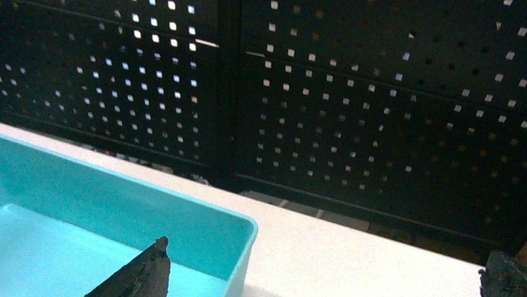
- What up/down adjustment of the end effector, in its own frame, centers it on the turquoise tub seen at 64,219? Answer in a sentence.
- The TCP, moving up or down in the gripper frame to center on the turquoise tub seen at 64,219, needs to go 0.194 meters down.
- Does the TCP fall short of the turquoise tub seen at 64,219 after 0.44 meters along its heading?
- No.
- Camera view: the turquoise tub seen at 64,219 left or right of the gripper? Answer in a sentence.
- Relative to the end effector, the turquoise tub seen at 64,219 falls on the left.
